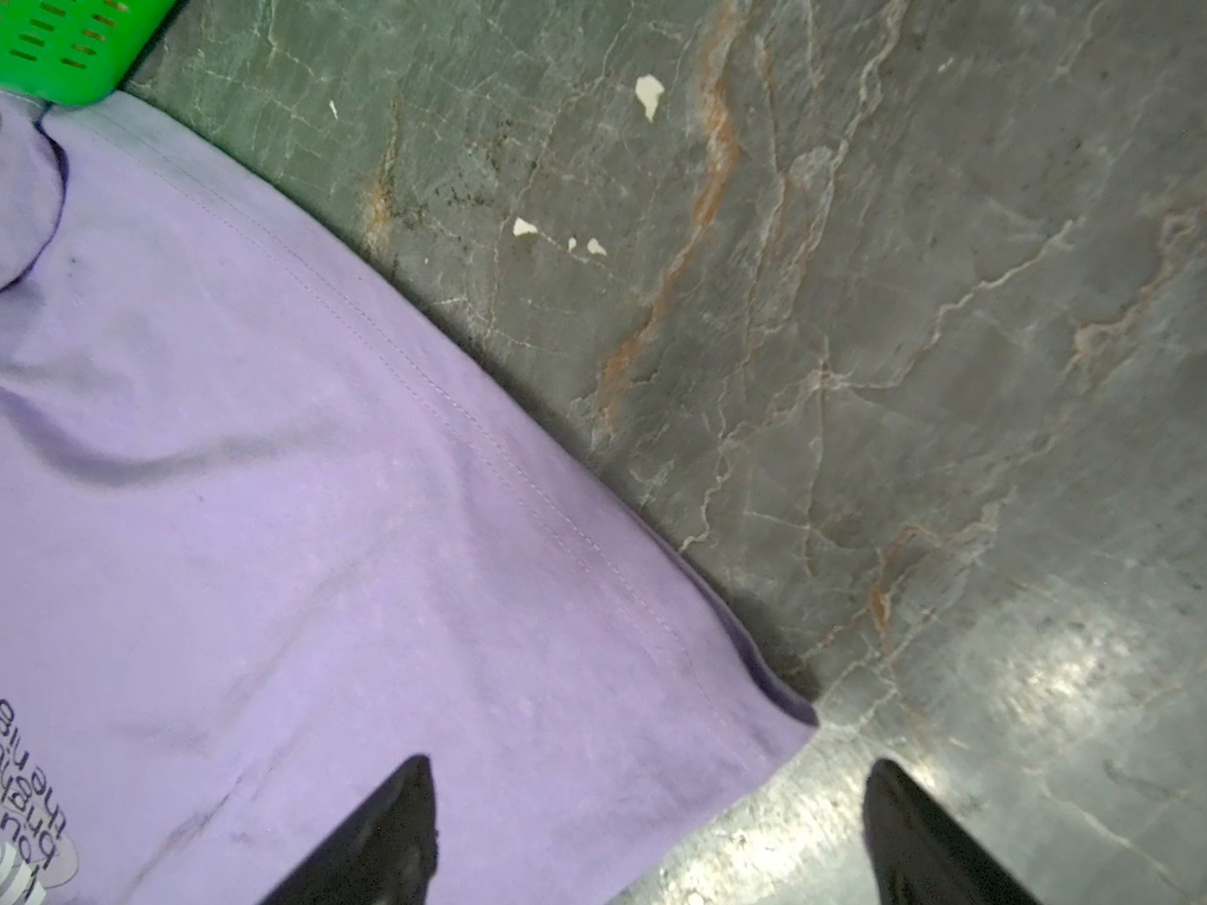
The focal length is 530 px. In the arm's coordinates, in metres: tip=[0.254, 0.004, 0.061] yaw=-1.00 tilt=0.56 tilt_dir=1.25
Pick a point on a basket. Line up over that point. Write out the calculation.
Basket: at (58, 51)
Going straight down, the gripper lands at: (713, 676)
Gap right in the image: about -0.226 m
Gap up in the image: about 0.187 m
Image right, in the arm's axes = (cos(yaw), sin(yaw)) = (cos(-1.00), sin(-1.00)) = (0.540, -0.841)
Image up, in the arm's axes = (-sin(yaw), cos(yaw)) = (0.841, 0.540)
Move = gap right * image right + gap up * image up = -0.226 * (0.540, -0.841) + 0.187 * (0.841, 0.540) = (0.035, 0.291) m
Target = tip + move = (0.254, 0.004) + (0.035, 0.291) = (0.289, 0.295) m
Distance to move = sqrt(0.035^2 + 0.291^2) = 0.293 m
Lined up already (within 0.02 m)? 0.293 >= 0.02, so no
